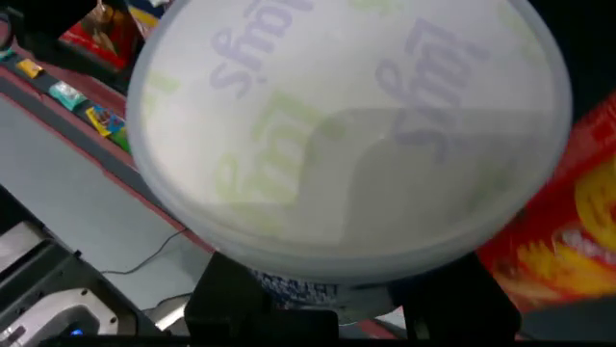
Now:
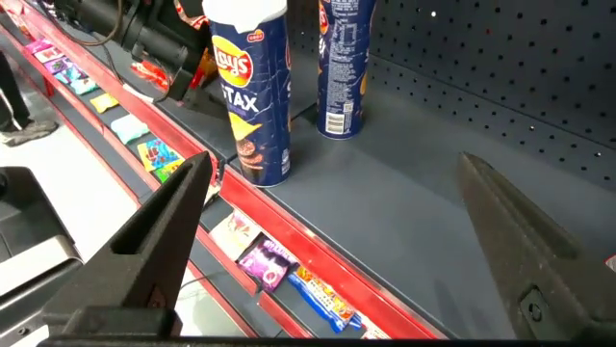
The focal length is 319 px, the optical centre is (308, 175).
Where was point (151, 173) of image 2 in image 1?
[108, 137]
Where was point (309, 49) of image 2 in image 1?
out of view
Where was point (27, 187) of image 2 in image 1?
out of view
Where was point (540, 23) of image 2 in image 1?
out of view
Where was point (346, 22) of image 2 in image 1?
out of view
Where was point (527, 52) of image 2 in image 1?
out of view
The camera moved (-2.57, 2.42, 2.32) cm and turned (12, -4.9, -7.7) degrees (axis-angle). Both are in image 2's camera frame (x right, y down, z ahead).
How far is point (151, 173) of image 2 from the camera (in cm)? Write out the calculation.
Match in image 1: (108, 137)
Lens distortion: small
With the camera's turn undone = (108, 137) rotated by (-12, 4.9, 7.7) degrees = (148, 181)
Shift in y = 181 − 173 = 8 px, too small to triangulate
Depth ≈ 91.6 cm
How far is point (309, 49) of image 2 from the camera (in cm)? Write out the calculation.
Match in image 1: out of view, so can't triangulate
Depth ≈ 59.9 cm
